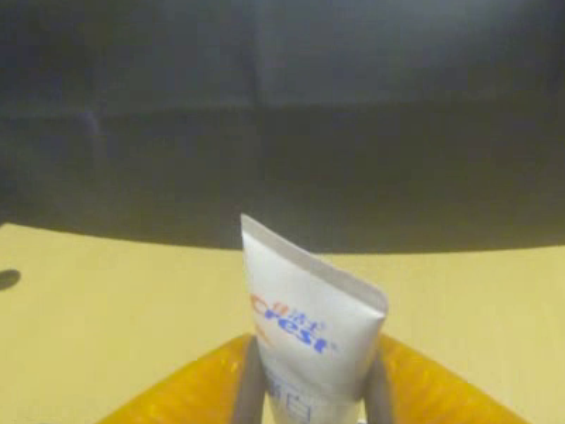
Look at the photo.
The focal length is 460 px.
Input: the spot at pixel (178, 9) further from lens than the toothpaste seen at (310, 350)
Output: yep
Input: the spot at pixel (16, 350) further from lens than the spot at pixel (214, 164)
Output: nope
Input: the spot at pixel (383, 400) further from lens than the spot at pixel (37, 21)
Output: nope
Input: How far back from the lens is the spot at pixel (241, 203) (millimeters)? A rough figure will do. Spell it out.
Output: six hundred twenty millimetres
